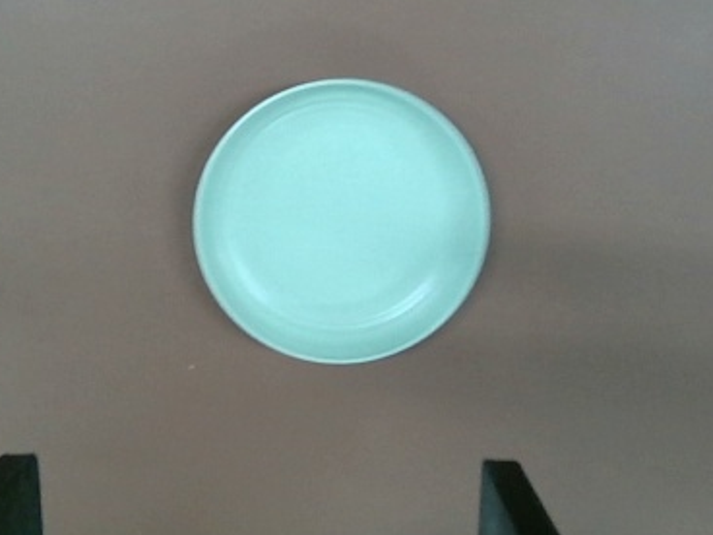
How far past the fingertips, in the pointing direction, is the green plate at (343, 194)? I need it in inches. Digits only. 14
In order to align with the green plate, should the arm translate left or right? right
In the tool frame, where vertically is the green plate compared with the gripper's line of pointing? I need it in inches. up: 1
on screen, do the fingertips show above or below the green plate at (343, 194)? below
